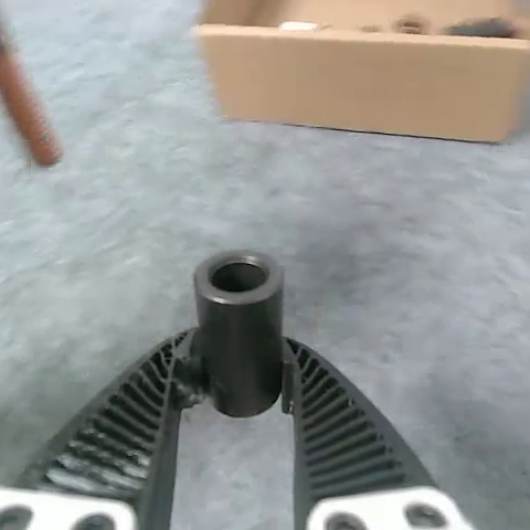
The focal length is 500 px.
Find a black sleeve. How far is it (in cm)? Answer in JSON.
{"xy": [240, 320], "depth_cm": 11.0}
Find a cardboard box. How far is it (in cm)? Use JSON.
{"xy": [371, 77], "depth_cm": 29.2}
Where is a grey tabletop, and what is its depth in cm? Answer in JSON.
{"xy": [459, 277], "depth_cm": 26.1}
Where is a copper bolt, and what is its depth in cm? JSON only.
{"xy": [12, 89], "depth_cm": 13.5}
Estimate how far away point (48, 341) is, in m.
0.271
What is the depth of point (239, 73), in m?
0.309
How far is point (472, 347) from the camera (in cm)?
24.2
